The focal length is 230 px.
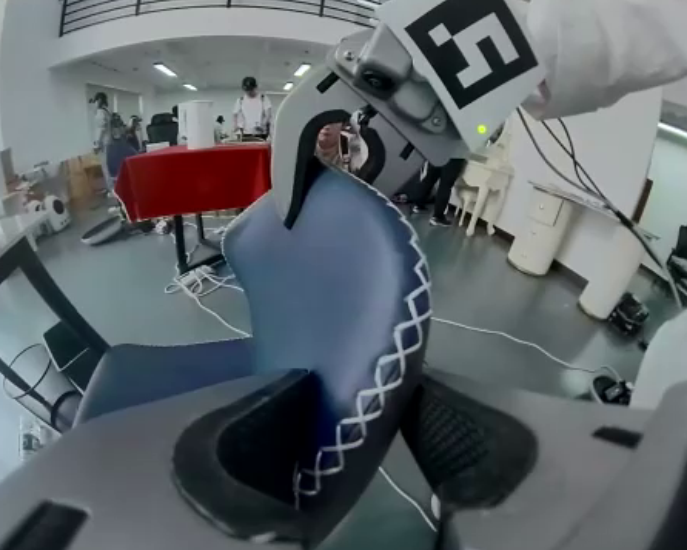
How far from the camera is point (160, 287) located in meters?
1.231

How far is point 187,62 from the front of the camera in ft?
10.583

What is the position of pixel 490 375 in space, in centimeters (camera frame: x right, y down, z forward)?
(68.8, 48.8, 95.2)

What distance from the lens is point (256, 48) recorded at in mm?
2965

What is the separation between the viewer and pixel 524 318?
1.279 meters

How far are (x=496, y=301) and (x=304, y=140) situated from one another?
66.66 inches

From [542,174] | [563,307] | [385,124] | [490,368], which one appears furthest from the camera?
[542,174]

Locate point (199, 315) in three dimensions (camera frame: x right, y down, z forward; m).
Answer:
(-0.745, 0.217, 1.103)

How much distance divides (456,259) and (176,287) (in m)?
2.075

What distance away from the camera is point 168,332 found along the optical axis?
3.223 feet

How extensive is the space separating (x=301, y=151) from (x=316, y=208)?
0.039m

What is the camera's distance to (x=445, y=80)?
88 millimetres

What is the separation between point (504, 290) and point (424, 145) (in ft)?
5.955

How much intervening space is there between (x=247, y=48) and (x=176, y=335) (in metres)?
4.898

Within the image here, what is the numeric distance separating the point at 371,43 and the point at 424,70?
1.14 inches

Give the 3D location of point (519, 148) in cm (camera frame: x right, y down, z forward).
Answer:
(189.5, -132.8, 189.5)

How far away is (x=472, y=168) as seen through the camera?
2.162 m

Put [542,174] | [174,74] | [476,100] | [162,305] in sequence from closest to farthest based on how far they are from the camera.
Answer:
[476,100] → [162,305] → [542,174] → [174,74]

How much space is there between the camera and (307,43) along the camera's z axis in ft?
9.278

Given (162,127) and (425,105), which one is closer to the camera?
(425,105)

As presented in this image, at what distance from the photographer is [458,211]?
9.242ft

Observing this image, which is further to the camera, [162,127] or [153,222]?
[162,127]

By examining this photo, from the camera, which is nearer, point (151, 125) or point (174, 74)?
point (151, 125)
